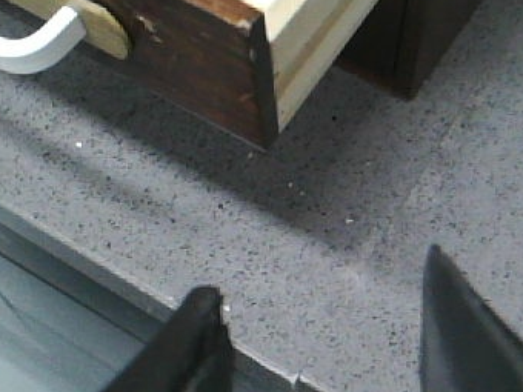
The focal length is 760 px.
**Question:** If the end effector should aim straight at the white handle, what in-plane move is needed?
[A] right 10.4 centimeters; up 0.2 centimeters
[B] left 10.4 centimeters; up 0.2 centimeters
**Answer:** B

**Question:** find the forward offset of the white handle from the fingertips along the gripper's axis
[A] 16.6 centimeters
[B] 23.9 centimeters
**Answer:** A

